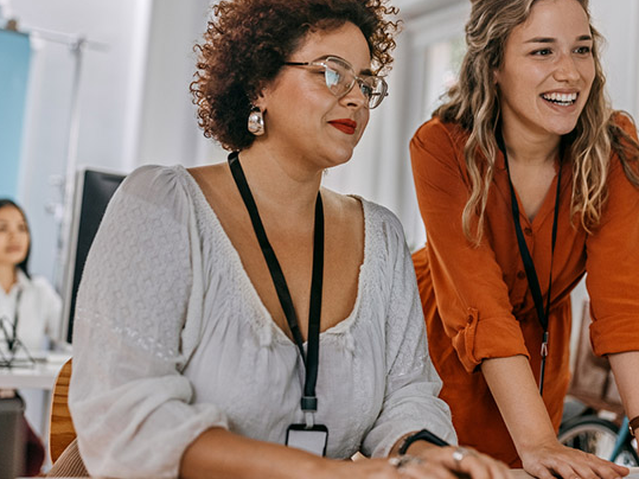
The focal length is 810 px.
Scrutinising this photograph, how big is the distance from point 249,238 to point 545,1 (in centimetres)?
80

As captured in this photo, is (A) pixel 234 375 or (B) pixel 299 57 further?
(B) pixel 299 57

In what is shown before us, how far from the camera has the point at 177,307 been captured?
1110mm

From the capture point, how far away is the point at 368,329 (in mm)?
1264

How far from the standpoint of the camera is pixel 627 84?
3.10 m

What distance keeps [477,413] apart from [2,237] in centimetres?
287

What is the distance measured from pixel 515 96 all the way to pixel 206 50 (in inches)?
24.3

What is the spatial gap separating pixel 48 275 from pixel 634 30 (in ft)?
11.9

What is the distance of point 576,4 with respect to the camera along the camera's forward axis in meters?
1.60

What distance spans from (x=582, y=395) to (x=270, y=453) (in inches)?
83.0

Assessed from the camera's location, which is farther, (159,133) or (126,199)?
(159,133)

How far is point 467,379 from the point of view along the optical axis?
1.63 metres

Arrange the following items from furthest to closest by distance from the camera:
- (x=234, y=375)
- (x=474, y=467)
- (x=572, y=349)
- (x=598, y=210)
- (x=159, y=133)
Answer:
1. (x=159, y=133)
2. (x=572, y=349)
3. (x=598, y=210)
4. (x=234, y=375)
5. (x=474, y=467)

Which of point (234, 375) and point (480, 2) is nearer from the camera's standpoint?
point (234, 375)

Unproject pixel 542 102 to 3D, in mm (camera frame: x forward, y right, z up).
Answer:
(1579, 433, 266)

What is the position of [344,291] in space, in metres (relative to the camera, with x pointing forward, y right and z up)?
(1.30, 0.04, -0.08)

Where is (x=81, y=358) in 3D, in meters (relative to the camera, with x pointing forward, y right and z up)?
(1.06, -0.31, -0.16)

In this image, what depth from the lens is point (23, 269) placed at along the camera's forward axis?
397 centimetres

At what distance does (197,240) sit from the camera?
1163 millimetres

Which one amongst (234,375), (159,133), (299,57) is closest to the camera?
(234,375)

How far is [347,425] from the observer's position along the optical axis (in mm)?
1190

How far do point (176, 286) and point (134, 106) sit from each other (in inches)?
158

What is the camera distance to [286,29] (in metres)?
1.33
